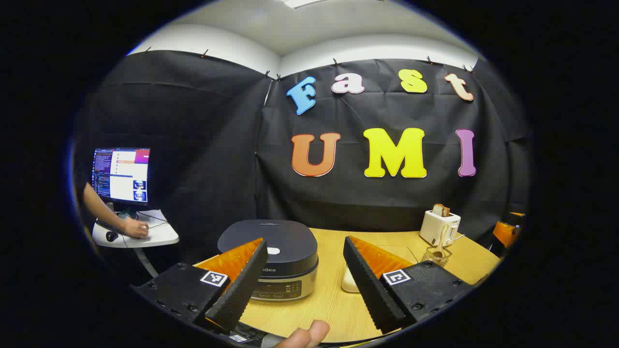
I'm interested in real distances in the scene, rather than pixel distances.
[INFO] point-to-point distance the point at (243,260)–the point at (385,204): 73cm.
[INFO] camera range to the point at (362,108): 74cm.
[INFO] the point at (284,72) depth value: 106cm.
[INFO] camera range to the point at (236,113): 90cm.
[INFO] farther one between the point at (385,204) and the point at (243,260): The point at (385,204).
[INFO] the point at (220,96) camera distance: 77cm.
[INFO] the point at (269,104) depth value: 103cm.
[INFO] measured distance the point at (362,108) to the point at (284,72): 87cm.
